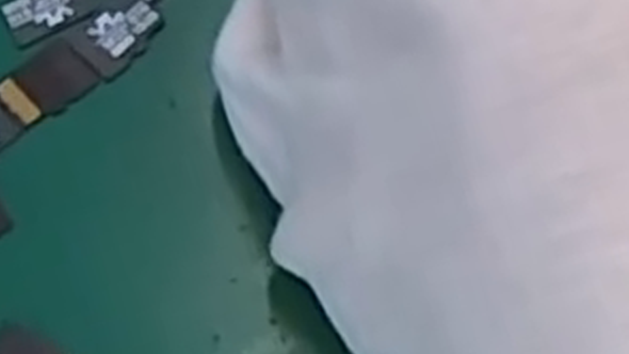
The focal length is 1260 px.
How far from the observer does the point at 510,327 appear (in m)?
0.143

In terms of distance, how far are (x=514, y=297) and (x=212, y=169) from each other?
7.7cm

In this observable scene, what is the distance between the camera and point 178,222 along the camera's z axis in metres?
0.202

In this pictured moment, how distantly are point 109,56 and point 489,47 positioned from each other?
0.093 m

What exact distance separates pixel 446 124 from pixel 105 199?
0.261 feet

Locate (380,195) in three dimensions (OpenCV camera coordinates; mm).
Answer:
(8, 2, 154)

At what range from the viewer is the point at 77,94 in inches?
8.21

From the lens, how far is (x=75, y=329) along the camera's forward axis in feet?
0.643

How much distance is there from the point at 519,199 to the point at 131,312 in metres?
0.081

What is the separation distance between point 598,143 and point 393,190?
2.9 cm

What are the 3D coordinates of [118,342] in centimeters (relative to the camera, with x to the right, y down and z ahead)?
(-3.0, 2.6, 19.6)

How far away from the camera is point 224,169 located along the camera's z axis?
20.6cm

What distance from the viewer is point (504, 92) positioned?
13.6 centimetres

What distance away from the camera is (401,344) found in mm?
164

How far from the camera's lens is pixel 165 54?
21.2 cm

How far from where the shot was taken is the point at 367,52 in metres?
0.149

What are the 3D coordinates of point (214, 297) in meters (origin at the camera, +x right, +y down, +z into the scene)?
(-0.016, 0.019, 0.199)
